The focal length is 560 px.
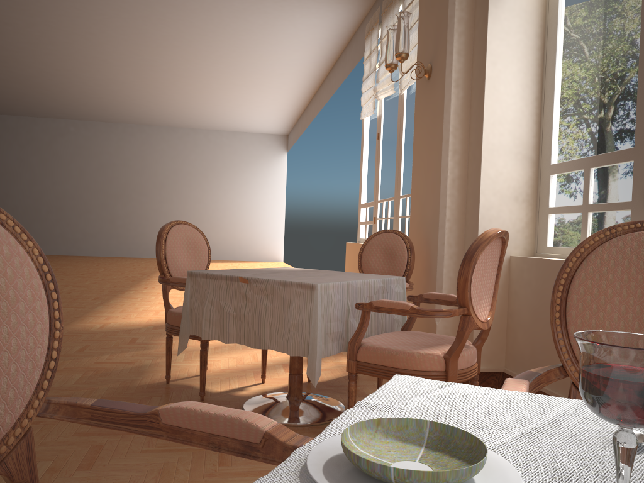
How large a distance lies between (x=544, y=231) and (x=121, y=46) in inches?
342

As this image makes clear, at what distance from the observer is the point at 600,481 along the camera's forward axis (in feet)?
1.50

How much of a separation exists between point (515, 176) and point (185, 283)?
1925 millimetres

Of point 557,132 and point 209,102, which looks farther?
point 209,102

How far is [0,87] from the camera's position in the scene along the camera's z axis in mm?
12814

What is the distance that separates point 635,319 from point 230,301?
5.75 ft

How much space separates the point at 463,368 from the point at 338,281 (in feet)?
2.05

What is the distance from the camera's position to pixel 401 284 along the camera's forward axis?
2836 mm

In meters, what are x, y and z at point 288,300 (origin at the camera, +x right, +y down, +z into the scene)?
(-0.14, 0.22, 2.32)

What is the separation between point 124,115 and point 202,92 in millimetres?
4016

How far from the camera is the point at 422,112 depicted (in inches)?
145

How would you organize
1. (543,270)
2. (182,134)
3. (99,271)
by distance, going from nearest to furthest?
1. (543,270)
2. (99,271)
3. (182,134)

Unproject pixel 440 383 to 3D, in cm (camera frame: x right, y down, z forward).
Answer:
(16, 18, 75)

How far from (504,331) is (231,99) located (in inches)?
440

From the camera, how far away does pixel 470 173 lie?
3.27 m

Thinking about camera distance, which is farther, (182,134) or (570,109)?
(182,134)

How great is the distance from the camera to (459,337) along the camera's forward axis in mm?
2159

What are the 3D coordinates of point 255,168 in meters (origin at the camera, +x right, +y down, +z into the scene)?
(-2.09, -2.47, 17.37)

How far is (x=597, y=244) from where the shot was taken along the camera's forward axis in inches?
46.2

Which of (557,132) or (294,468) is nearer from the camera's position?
(294,468)

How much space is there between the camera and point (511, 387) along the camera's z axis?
3.13 ft

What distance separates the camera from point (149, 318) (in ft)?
17.9

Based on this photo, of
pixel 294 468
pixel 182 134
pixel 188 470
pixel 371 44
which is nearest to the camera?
pixel 294 468
